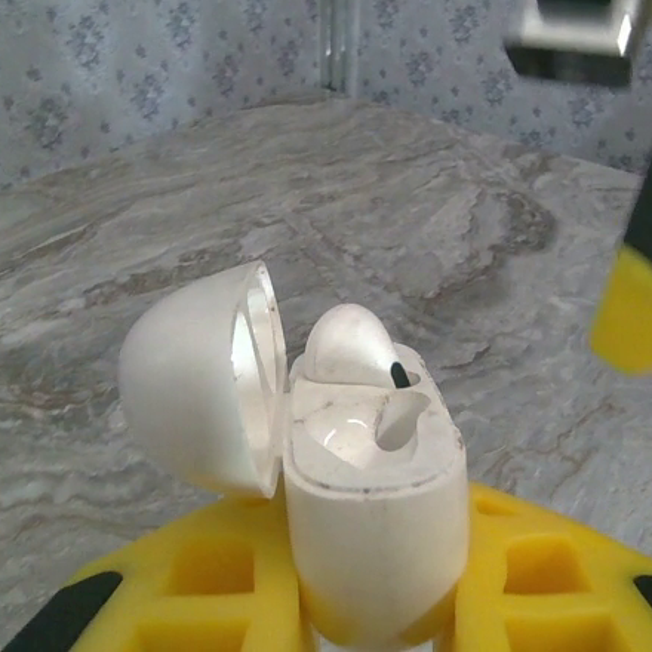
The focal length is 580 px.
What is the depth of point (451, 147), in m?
0.646
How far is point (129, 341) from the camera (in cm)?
6.6
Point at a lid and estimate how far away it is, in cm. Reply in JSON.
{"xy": [203, 362], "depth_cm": 5.9}
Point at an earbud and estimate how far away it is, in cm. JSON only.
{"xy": [351, 351], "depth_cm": 8.0}
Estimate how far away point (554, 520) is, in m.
0.072
